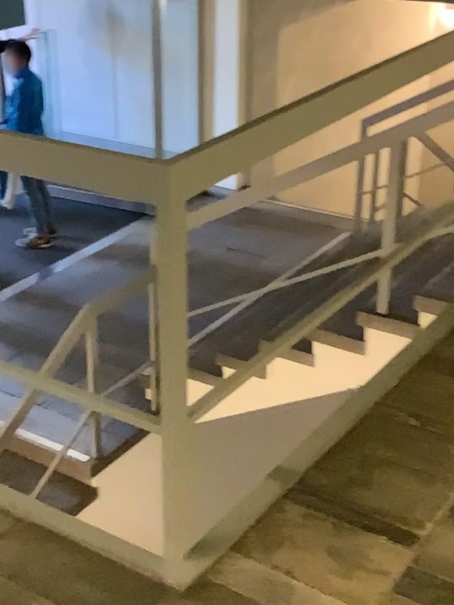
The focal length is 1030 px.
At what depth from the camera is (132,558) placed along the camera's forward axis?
220 cm

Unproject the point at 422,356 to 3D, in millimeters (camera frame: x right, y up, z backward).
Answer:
(560, -153, -3028)

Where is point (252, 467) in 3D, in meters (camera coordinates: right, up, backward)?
(0.06, -0.39, -2.46)

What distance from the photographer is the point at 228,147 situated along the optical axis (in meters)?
1.97

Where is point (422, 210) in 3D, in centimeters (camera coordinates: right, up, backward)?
(57, 27, -305)

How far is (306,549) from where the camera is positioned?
2.26 meters

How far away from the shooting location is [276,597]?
212 cm

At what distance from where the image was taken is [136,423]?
7.26 ft

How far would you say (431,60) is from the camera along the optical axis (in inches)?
108

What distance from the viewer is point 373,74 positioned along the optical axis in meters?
2.55

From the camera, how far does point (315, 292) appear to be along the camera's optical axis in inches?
107

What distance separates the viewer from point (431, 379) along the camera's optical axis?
2.92 m
